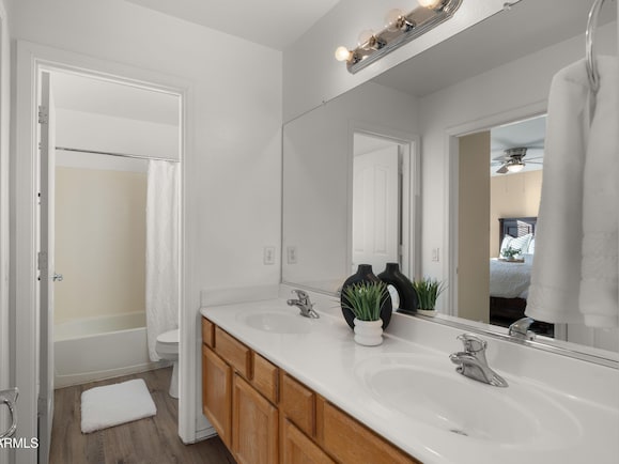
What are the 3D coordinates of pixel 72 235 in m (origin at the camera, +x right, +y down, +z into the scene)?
(-2.23, 0.03, 3.29)

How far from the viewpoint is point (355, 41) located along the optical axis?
1775 millimetres

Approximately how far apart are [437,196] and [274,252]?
1.19 m

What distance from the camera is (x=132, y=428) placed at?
2.13 metres

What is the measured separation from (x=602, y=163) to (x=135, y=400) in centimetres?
285

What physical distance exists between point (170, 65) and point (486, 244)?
1.82 meters

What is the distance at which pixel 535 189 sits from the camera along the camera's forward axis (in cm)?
104

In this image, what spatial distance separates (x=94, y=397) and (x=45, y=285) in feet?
3.97

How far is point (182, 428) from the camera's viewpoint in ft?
6.57

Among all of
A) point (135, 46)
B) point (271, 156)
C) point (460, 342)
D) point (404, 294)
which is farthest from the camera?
point (271, 156)

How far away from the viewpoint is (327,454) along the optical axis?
100cm

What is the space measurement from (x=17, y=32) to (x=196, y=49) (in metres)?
0.81

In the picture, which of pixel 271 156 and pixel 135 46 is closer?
pixel 135 46

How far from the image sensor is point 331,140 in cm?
197

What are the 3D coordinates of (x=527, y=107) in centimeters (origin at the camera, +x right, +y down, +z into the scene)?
(66, -38, 109)

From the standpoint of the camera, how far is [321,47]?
6.57 feet

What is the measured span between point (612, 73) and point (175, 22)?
2060 mm

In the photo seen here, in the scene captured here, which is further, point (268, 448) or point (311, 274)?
point (311, 274)

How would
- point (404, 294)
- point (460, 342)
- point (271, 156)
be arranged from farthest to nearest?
point (271, 156), point (404, 294), point (460, 342)

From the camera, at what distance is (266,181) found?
225cm

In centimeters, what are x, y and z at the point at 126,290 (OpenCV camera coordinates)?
(-183, 58, 351)

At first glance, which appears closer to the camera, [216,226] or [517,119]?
[517,119]

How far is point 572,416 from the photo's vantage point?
863 mm
